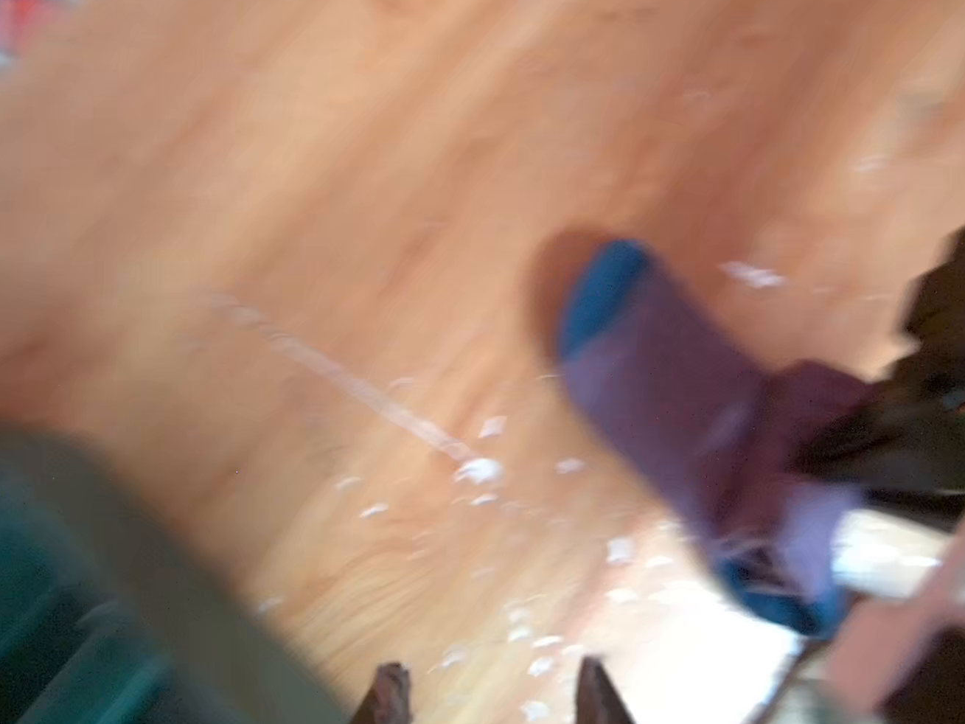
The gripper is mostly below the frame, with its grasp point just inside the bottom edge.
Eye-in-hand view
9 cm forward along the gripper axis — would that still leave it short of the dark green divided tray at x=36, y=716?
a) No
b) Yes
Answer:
a)
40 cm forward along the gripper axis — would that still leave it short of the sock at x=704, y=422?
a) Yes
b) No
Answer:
b)
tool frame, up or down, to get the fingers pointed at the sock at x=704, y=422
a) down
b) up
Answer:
a)
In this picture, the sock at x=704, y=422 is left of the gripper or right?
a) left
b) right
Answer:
b)
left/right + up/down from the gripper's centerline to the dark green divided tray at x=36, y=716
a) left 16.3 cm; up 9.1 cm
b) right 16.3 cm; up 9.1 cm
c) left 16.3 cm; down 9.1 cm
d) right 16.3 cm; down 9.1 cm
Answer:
c)
